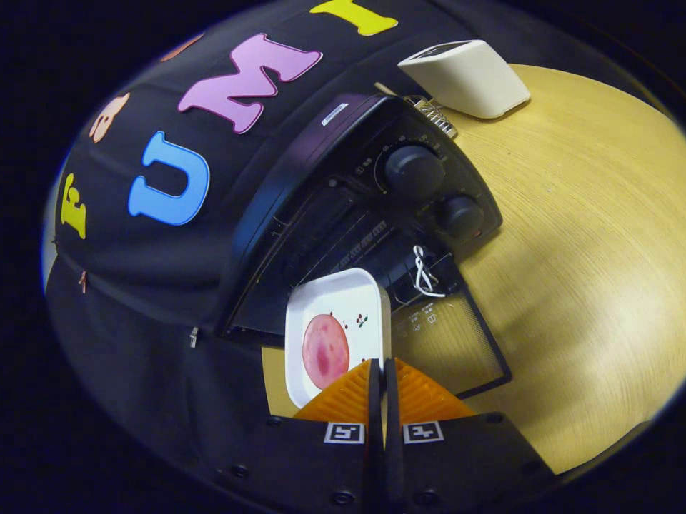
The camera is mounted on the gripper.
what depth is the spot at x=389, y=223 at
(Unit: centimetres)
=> Roughly 18 cm
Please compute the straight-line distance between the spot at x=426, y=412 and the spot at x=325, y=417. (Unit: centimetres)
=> Roughly 4 cm
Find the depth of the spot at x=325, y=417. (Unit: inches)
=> Roughly 3 in
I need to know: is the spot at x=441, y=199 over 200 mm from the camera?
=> Nope
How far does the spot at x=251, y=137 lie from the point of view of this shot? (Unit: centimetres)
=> Roughly 59 cm
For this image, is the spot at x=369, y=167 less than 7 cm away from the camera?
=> Nope
